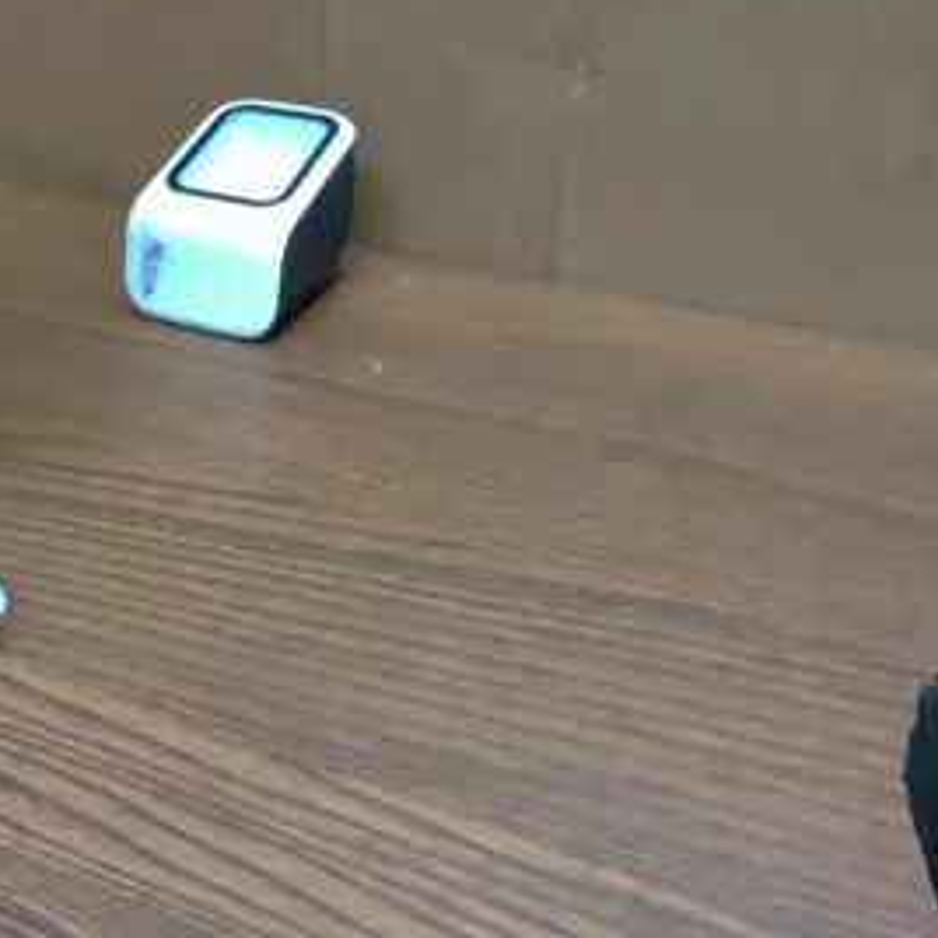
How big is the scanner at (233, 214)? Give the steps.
True span: about 11.5 cm
Endpoints: (138, 195), (348, 237)
Span in pixels = sqrt((348 - 138)^2 + (237 - 195)^2) = 214 px
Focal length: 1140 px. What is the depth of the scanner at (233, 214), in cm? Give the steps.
Depth = focal length * true span / span in pixels = 1140 * 11.5 / 214 = 61.3 cm
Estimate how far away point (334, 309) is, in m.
0.607
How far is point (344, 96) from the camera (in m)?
0.665
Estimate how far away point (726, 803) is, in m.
0.318
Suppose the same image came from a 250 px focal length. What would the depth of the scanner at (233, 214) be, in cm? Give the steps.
Depth = focal length * true span / span in pixels = 250 * 11.5 / 214 = 13.4 cm
